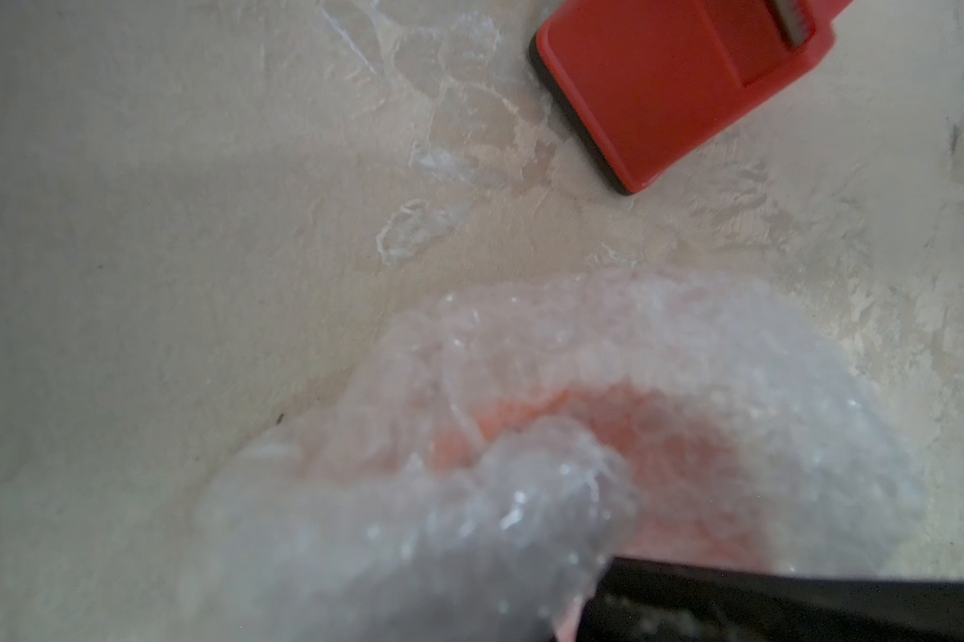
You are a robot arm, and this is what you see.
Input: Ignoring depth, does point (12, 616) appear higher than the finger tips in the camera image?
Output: no
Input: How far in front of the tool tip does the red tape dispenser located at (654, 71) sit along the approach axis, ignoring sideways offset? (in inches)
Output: 2.9 inches
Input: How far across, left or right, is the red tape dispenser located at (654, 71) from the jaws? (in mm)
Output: 45 millimetres to the right
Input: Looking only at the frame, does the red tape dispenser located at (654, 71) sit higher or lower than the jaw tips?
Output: higher
